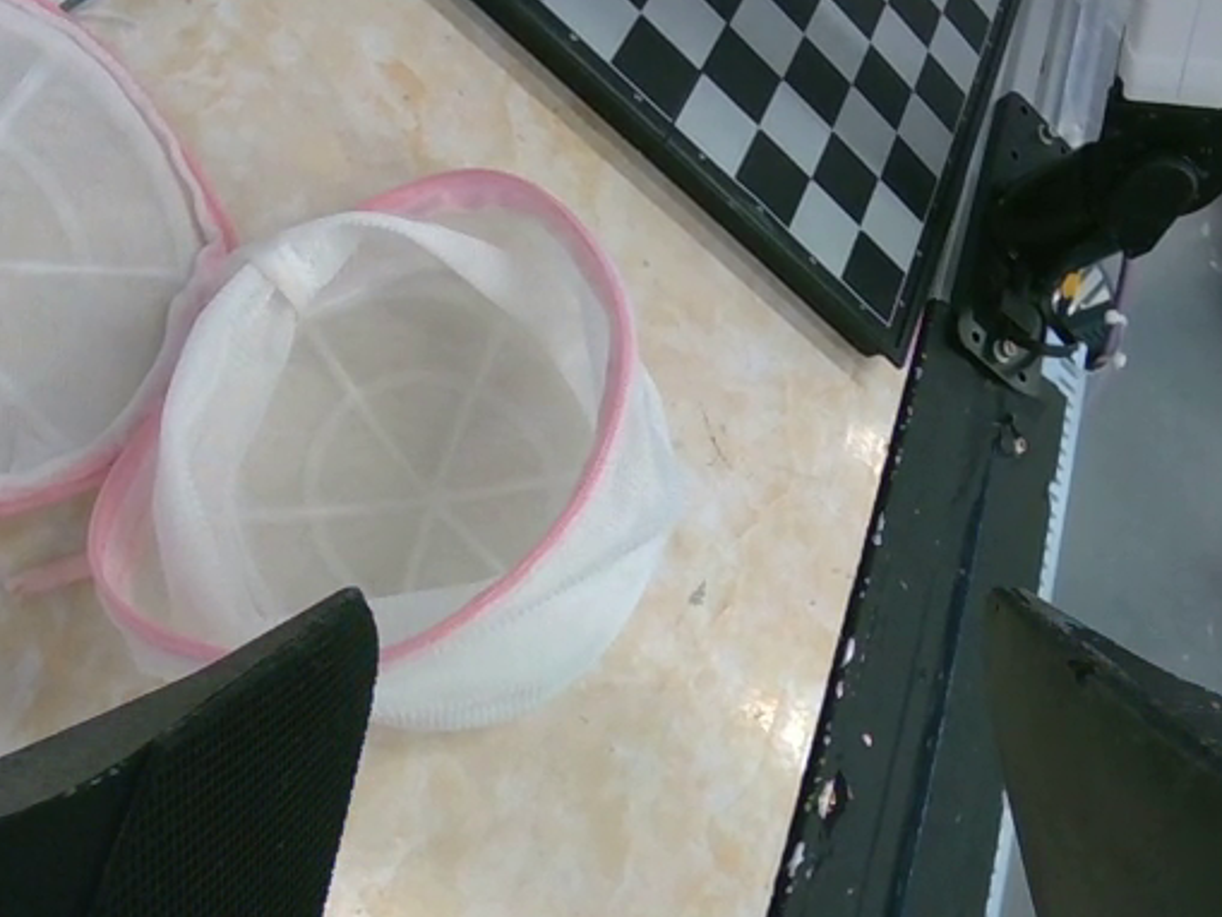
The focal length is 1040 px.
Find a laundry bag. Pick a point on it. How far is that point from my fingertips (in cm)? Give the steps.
Where the fingertips would meet: at (679, 618), depth ≈ 14.9 cm
Laundry bag: at (404, 447), depth ≈ 36.2 cm
Forward = object depth − fingertip depth = 36.2 − 14.9 = 21.3 cm
Right of the fingertips ≈ -9.6 cm
Down from the fingertips ≈ -3.1 cm
Distance = √(forward² + right² + down²) = √(21.3² + (-9.6)² + (-3.1)²) = 23.6 cm
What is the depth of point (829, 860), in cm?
43.7
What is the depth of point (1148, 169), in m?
0.492
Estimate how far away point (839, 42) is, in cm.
52.6
